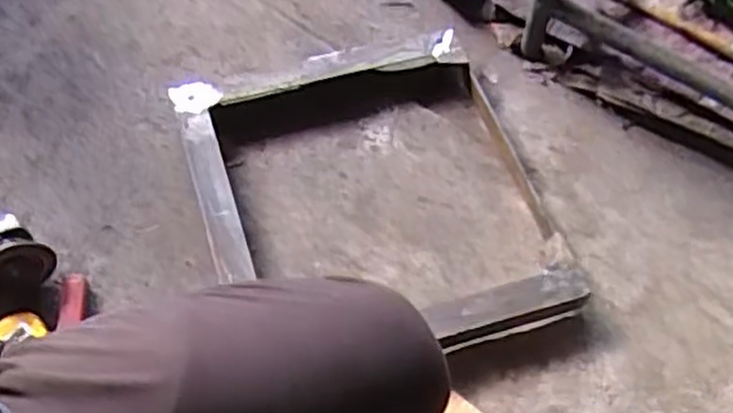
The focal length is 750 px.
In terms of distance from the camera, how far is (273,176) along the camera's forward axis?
2.976 feet

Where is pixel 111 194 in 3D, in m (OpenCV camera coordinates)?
(-0.307, -0.014, 0.902)

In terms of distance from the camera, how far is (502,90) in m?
0.982

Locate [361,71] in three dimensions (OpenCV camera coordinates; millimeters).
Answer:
(-7, -170, 970)

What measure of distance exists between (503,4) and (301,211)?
0.414m

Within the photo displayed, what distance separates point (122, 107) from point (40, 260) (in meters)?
0.270

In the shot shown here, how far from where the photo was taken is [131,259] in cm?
85.0

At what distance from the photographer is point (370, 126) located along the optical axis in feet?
3.083

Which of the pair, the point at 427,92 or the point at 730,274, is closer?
the point at 730,274

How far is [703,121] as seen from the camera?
931mm

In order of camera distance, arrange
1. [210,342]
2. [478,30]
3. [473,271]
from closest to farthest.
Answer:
[210,342] < [473,271] < [478,30]

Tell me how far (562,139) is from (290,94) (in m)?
0.347

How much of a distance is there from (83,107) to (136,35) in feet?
0.439

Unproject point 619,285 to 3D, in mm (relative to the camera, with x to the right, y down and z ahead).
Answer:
(278, 87, 835)

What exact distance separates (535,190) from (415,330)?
48.8cm

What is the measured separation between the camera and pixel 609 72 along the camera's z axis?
982 millimetres

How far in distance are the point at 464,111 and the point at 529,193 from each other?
0.136 m

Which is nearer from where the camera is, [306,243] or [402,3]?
[306,243]

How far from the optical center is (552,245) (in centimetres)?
82.0

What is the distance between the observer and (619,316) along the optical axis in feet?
2.661

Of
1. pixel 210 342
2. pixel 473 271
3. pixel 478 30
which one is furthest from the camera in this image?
pixel 478 30

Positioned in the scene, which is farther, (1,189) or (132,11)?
(132,11)

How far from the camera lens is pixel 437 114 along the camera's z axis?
953 mm
